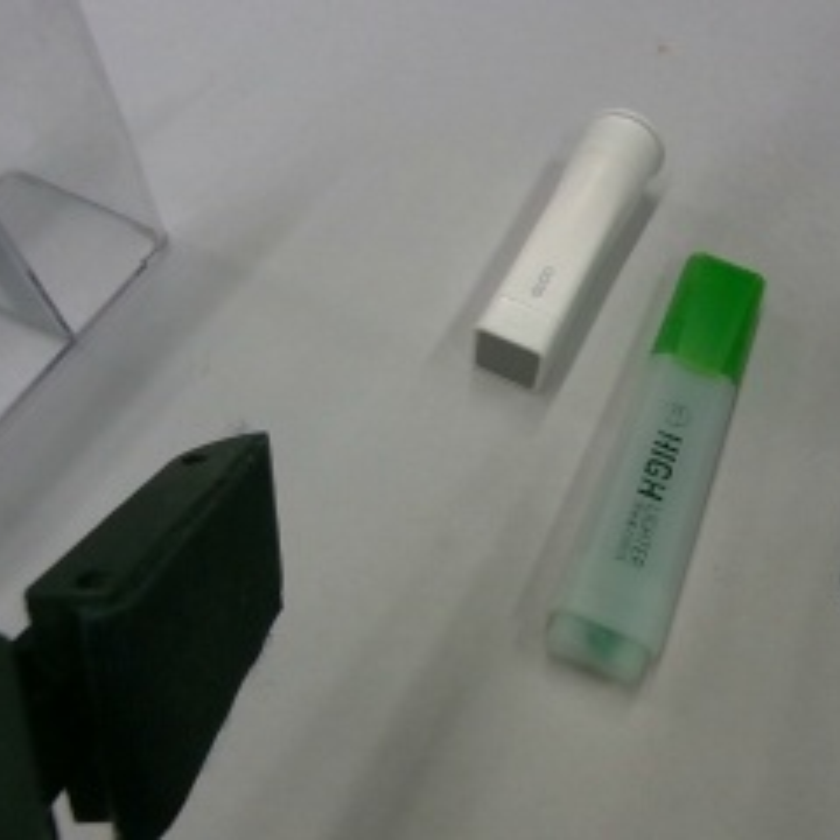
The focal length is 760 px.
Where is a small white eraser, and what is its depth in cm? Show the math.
Pixel: (614, 162)
Opposite edges: (536, 228), (601, 263)
Size in the image = √((601 - 536)² + (263 - 228)²) = 74 px
Real size ≈ 2.0 cm
Depth = focal length · real size / size in the image = 760 · 2.0 / 74 = 20.5 cm
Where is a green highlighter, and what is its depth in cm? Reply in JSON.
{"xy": [621, 596], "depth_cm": 16.2}
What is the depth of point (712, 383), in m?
0.19
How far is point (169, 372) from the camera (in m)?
0.20
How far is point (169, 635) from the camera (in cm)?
7.0
